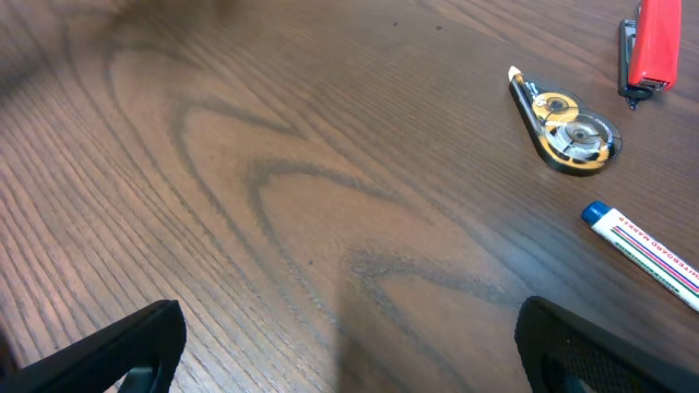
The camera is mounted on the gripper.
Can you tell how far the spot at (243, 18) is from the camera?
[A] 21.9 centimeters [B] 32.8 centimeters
B

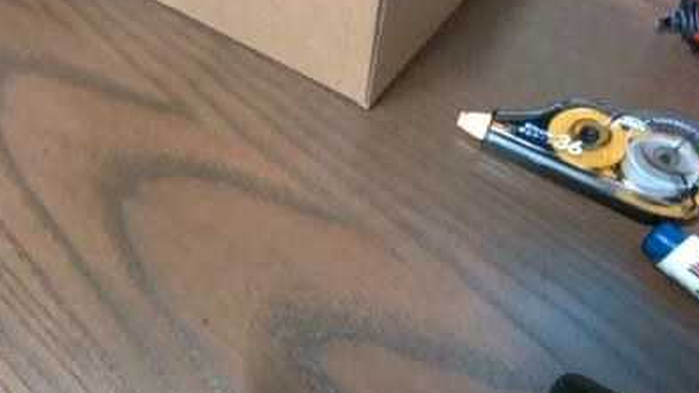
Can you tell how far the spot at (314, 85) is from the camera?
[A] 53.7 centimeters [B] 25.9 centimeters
B

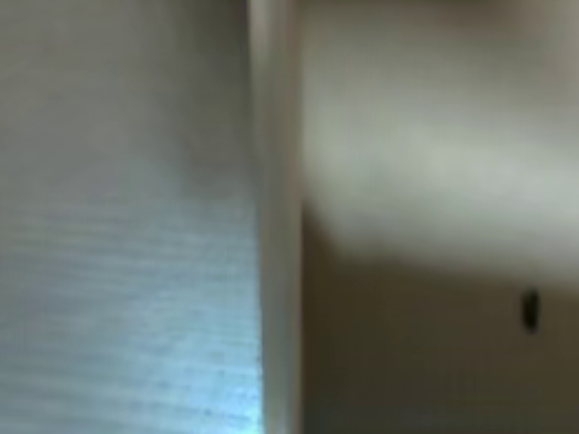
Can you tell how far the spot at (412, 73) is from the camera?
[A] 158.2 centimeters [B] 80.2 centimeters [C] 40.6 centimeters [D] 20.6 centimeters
D

